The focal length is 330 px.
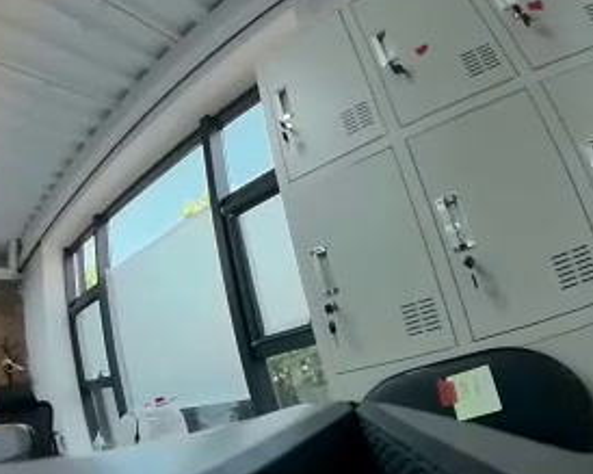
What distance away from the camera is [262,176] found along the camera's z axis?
1.784 meters

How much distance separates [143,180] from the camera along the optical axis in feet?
8.493

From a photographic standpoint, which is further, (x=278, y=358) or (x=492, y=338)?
(x=278, y=358)

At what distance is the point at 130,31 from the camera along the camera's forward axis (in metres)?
1.695

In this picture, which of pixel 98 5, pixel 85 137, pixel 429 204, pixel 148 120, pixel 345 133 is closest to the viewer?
pixel 429 204

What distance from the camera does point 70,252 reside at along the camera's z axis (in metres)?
3.463

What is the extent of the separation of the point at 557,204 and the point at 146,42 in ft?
7.320

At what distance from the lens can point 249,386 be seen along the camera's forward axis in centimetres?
163.5

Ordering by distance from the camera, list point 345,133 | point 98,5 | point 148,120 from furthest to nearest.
1. point 148,120
2. point 98,5
3. point 345,133

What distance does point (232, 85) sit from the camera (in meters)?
1.922

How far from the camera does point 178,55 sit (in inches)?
71.72

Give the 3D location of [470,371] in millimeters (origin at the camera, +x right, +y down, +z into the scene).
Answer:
(282, 226, 465)

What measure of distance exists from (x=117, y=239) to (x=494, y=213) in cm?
305.4

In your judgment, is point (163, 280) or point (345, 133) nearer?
point (345, 133)

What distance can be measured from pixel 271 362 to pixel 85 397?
2669 mm

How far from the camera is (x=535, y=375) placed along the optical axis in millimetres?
396

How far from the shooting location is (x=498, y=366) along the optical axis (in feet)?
1.438

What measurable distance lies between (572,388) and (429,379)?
23.6 centimetres

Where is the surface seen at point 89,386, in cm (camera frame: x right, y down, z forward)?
(-214.4, 147.5, 298.3)

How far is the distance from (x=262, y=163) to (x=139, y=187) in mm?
1325

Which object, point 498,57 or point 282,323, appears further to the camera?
point 282,323

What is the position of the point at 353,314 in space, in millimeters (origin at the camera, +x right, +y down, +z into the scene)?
(113, 157, 637)

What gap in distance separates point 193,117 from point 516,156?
206.9cm
